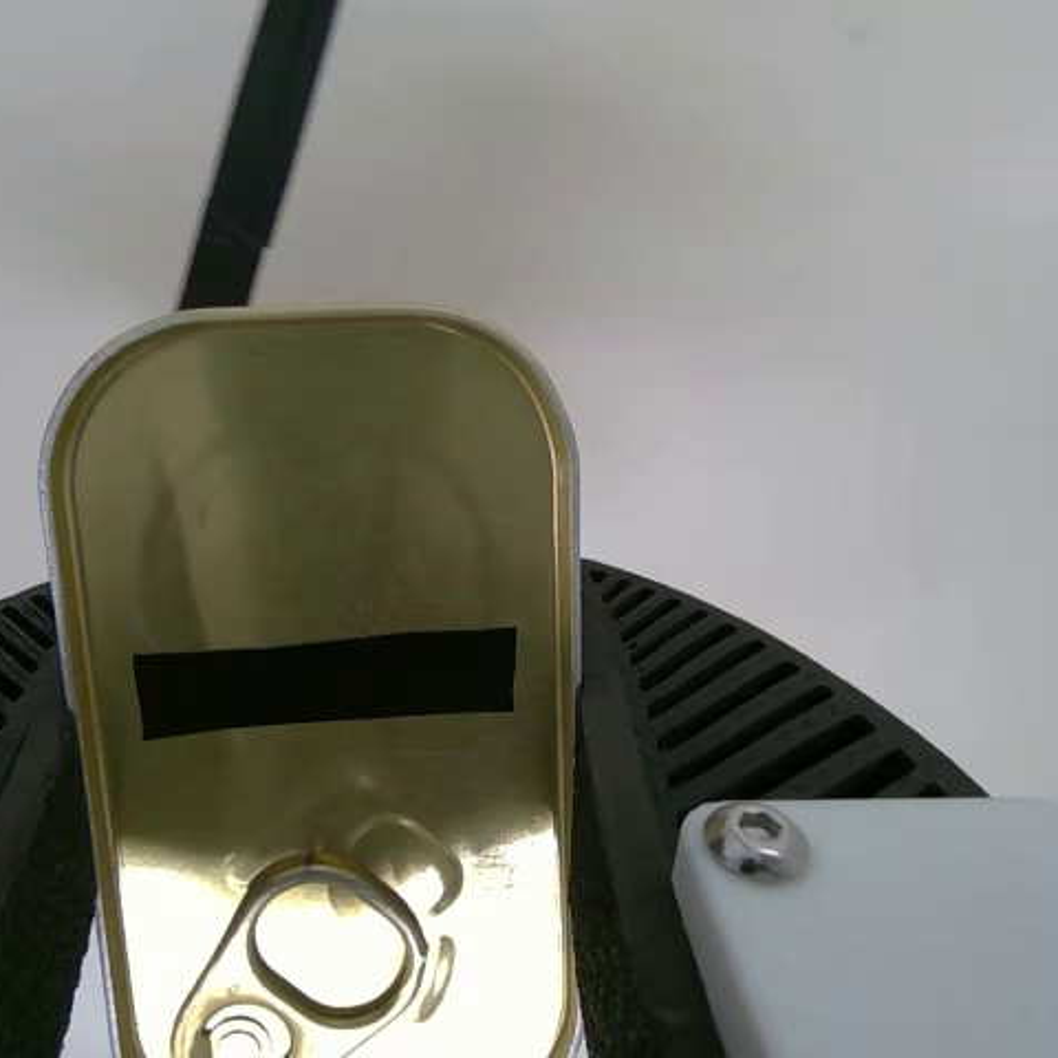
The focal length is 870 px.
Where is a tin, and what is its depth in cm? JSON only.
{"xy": [311, 538], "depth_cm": 9.2}
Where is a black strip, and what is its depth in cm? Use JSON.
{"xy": [415, 673], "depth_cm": 9.4}
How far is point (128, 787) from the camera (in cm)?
9.2
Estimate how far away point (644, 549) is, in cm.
23.4
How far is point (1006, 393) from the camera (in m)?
0.23
